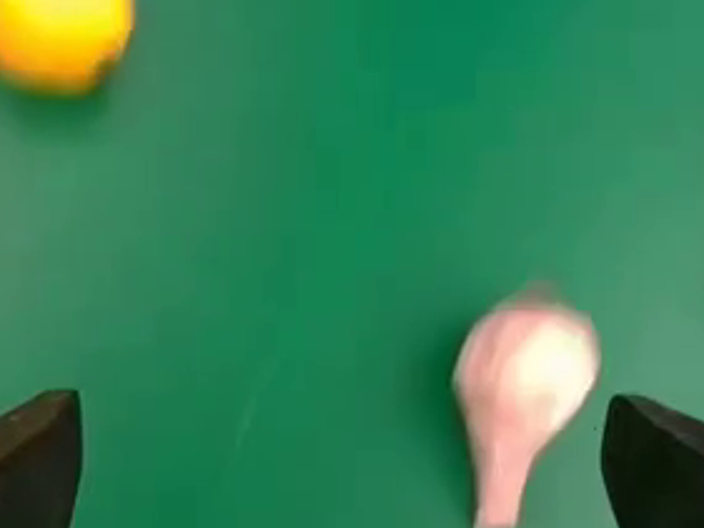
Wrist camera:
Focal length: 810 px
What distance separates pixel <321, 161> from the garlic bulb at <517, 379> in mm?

97 mm

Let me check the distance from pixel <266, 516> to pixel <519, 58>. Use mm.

202 mm

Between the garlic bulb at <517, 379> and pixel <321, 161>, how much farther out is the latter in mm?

37 mm

